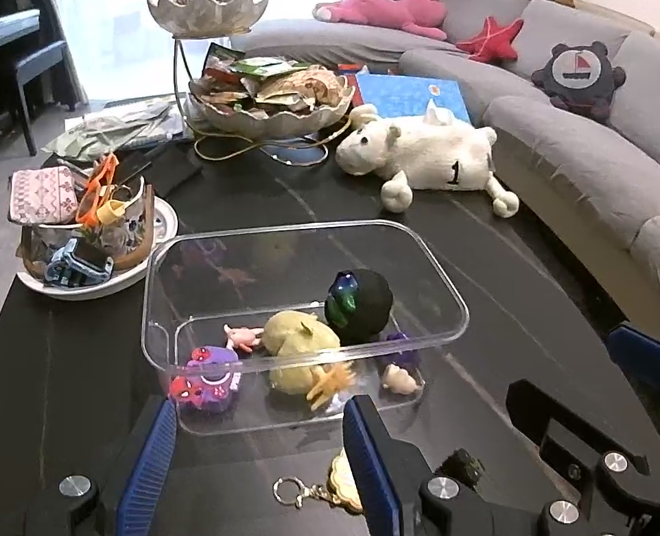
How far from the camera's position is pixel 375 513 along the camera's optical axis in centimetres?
8.1

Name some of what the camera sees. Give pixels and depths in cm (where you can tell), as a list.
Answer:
- grey sofa (600, 123): 132.3 cm
- clear plastic bin (442, 294)

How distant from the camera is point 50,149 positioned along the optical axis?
492 mm

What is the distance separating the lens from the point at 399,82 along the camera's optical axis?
770 mm

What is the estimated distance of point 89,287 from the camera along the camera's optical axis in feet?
1.28

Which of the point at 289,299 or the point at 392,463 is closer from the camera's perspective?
the point at 392,463

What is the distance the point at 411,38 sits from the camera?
2052 mm

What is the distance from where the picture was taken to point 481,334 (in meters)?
0.43

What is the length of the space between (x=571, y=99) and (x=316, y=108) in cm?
126.1

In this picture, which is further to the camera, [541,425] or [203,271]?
[203,271]

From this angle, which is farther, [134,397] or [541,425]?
[134,397]

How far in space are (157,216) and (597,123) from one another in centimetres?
153.9

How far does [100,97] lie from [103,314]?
262.9 centimetres

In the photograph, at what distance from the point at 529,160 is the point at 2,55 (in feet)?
7.63

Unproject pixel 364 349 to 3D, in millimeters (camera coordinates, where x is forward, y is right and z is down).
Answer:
(272, 23, 52)

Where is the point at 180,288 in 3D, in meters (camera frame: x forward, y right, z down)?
(0.380, -0.139, 0.018)

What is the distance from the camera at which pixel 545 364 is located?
40.4cm

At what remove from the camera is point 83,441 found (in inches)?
11.05
